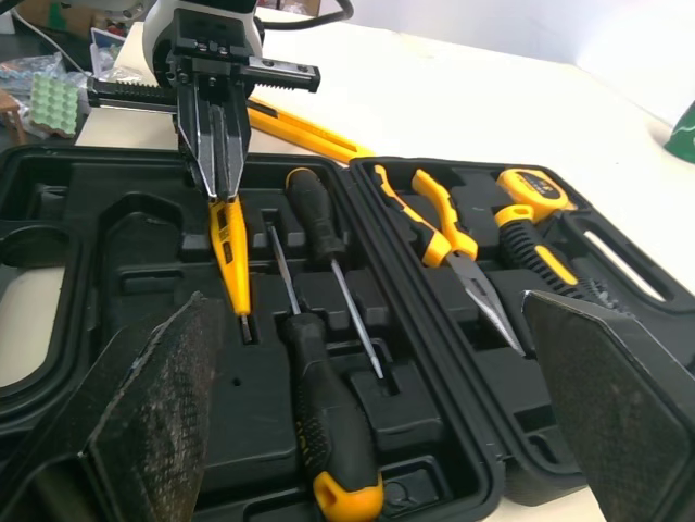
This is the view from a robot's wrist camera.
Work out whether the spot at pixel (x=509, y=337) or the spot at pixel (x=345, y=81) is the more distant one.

The spot at pixel (x=345, y=81) is the farther one.

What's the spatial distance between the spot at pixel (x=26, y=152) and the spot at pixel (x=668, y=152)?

Around 69.9 centimeters, point to point.

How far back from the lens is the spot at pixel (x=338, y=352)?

Roughly 19.7 centimeters from the viewpoint.

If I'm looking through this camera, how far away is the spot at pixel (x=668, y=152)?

Roughly 56.7 centimeters.

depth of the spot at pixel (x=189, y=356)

It's roughly 7.7 centimeters from the lens.

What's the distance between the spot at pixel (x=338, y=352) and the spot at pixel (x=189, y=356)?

I get 12.4 centimeters.

